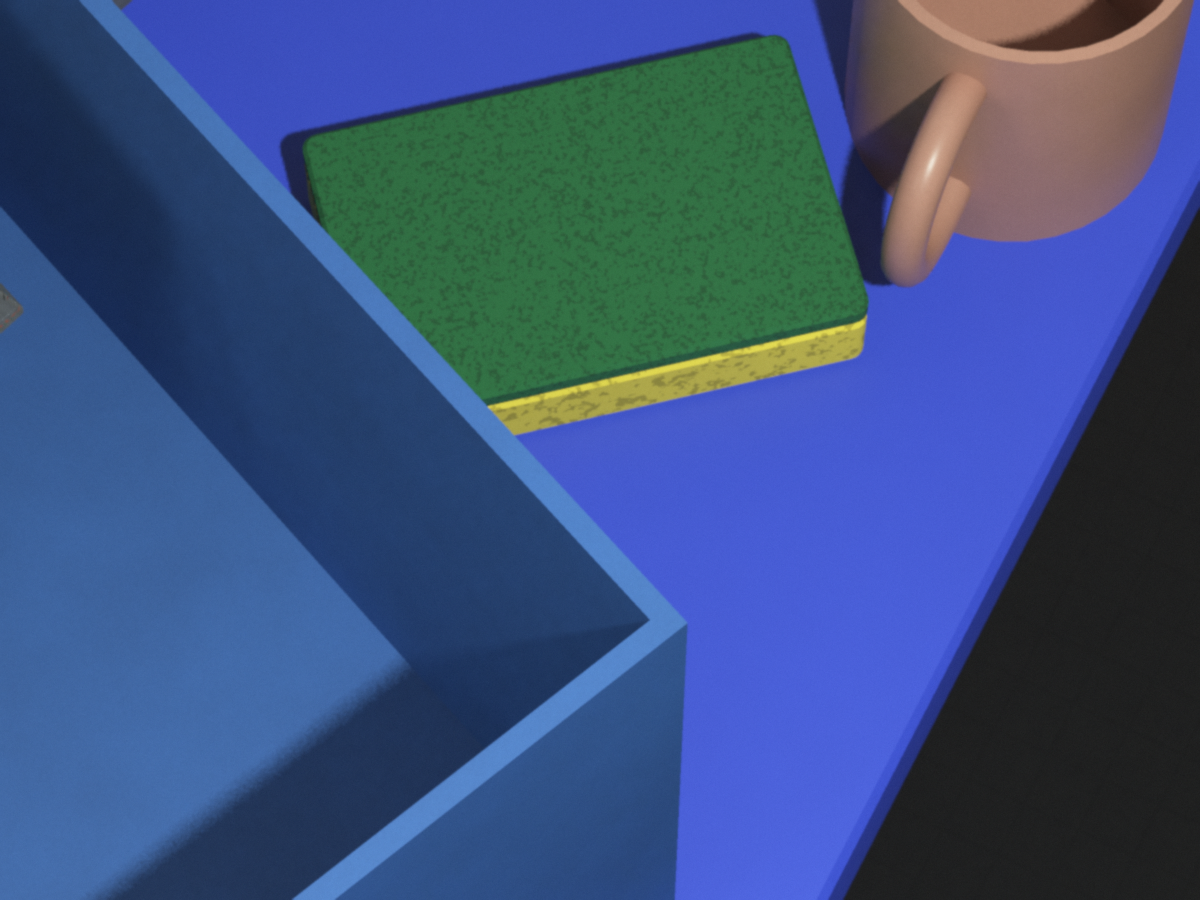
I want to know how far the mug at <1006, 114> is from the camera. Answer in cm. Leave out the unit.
97.2
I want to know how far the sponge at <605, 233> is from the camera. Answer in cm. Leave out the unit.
99.7
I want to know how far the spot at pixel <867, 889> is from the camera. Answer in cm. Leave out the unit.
186.3
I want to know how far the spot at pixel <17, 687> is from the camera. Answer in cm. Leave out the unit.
97.4
